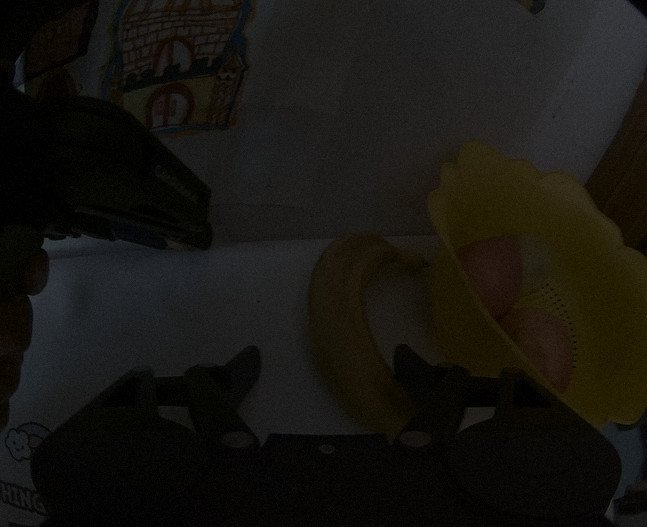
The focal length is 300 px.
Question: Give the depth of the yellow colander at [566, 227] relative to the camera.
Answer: 7.8 inches

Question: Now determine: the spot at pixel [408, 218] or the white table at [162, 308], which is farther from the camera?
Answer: the spot at pixel [408, 218]

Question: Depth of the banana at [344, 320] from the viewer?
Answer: 6.3 inches

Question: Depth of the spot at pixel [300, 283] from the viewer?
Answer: 8.0 inches

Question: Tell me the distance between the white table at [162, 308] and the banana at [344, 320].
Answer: 4.3 inches

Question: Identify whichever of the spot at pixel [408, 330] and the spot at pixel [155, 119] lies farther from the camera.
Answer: the spot at pixel [408, 330]

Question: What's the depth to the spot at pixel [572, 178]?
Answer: 7.5 inches

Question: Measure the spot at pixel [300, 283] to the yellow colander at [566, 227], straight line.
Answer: 9.1 inches

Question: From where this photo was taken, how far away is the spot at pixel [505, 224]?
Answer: 8.9 inches

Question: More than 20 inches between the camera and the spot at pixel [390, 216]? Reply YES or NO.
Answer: NO

